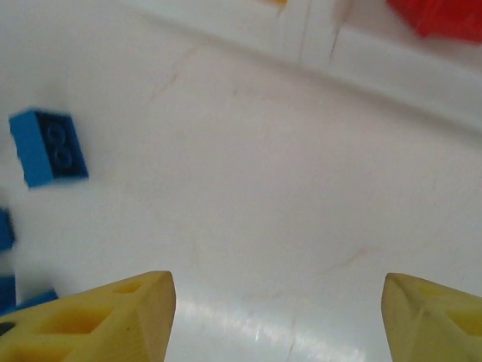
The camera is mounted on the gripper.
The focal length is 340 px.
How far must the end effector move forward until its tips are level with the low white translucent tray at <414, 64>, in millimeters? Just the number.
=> 92
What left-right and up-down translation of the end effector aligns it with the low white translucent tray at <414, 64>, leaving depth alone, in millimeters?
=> right by 62 and up by 45
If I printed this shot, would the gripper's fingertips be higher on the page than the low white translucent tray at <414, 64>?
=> no
